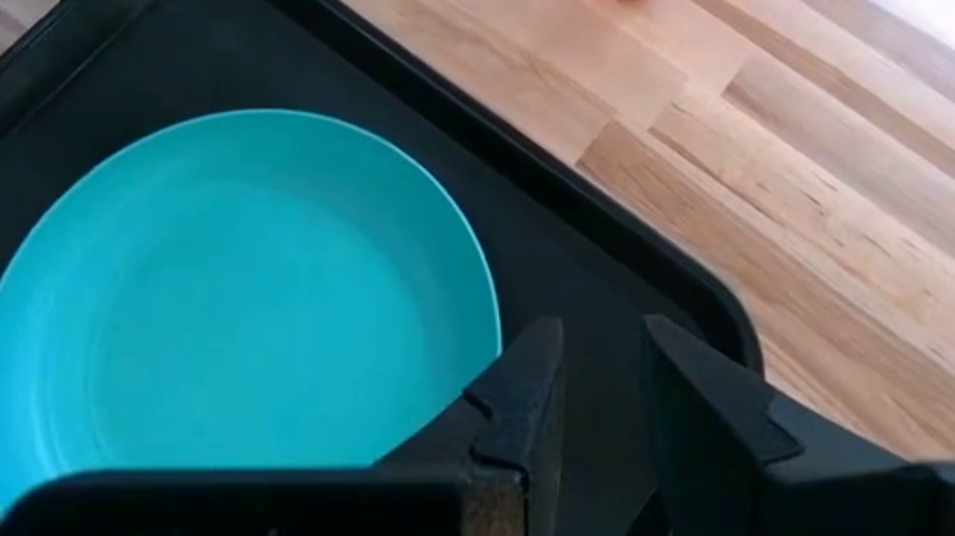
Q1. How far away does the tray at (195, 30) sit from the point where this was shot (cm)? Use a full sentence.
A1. From where the picture was taken, the tray at (195, 30) is about 36.8 centimeters away.

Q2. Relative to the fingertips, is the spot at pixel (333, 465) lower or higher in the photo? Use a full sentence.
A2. In the photo, the spot at pixel (333, 465) appears lower than the fingertips.

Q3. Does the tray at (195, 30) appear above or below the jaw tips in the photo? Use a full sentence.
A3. The tray at (195, 30) appears above the jaw tips in the photo.

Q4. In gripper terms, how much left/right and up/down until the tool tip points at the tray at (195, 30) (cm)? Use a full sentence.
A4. To line the gripper up with the tray at (195, 30), it should move 22.8 centimeters left and 4.4 centimeters up.

